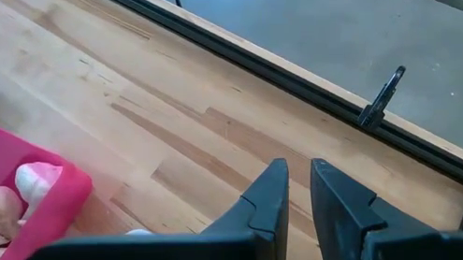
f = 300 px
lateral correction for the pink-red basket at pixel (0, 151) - left: 0.325 m
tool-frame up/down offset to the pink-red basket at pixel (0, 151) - down: 0.099 m
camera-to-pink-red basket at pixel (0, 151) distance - 0.343 m
